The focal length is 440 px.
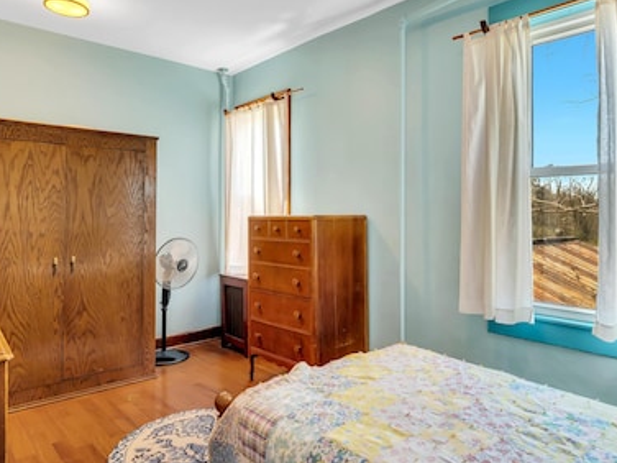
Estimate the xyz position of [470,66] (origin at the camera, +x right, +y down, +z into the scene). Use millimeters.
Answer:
(971, -989, 2514)

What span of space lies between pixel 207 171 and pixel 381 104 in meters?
2.25

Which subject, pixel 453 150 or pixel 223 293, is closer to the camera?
pixel 453 150

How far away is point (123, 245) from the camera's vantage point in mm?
3577

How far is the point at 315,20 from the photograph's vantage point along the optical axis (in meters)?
3.46

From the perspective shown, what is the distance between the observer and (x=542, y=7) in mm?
2222

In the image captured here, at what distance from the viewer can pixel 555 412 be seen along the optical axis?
1.52m

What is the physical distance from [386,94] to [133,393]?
2875 mm

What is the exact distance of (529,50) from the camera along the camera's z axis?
2281 mm

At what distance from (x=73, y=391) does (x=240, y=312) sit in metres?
1.49

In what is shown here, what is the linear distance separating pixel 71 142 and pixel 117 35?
115cm

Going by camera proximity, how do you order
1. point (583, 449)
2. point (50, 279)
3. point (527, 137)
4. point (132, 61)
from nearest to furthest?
point (583, 449)
point (527, 137)
point (50, 279)
point (132, 61)

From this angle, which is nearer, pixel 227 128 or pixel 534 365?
pixel 534 365

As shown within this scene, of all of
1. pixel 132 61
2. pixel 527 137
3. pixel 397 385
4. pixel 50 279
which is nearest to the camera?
pixel 397 385

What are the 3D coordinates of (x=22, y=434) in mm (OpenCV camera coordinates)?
(-1697, 1203, 2848)

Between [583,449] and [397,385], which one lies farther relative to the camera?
[397,385]

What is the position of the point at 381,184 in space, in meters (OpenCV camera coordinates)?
(0.55, -0.35, 3.19)

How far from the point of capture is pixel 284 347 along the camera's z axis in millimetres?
3148

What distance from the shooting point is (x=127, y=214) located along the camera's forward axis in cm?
358

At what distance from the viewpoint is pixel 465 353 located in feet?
8.87

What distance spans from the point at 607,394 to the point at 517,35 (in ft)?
6.32

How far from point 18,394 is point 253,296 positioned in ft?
5.49

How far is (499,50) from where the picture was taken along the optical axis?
2.36 meters
